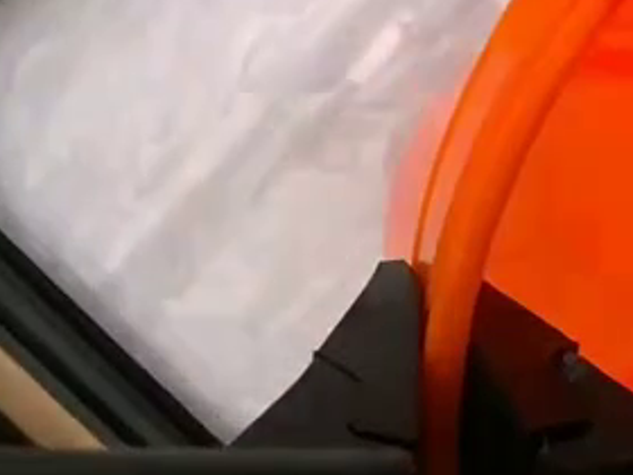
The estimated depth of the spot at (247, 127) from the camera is 9.4 inches.
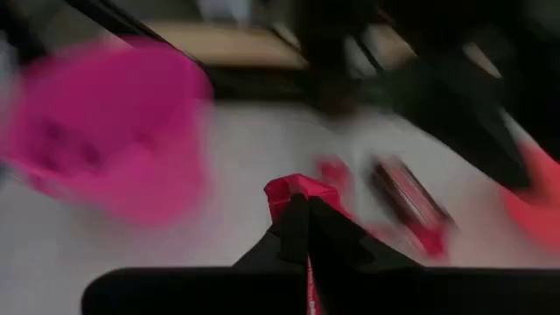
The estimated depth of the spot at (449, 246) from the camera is 10.7 inches.
